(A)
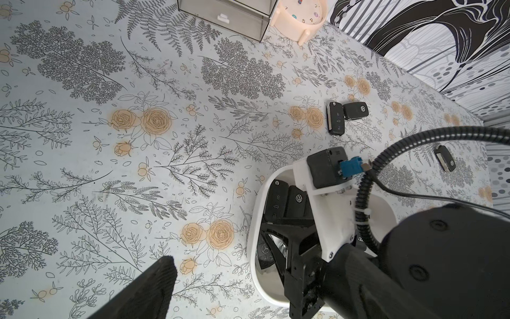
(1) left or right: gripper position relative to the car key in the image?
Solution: left
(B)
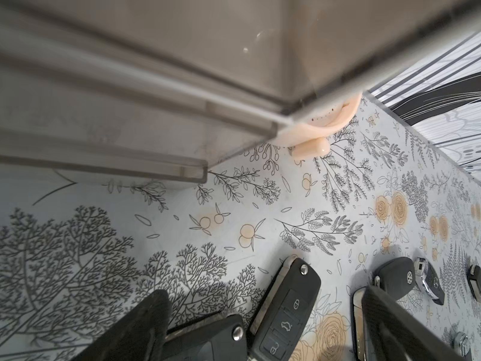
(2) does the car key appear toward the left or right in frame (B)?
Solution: right
